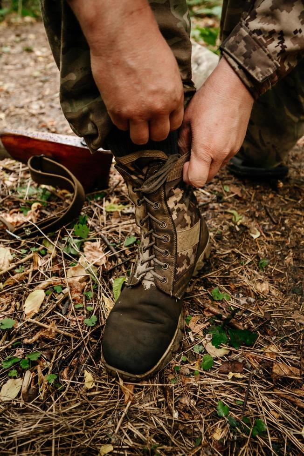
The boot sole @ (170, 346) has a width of 3.9 inches.
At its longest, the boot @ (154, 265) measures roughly 12.0 inches.
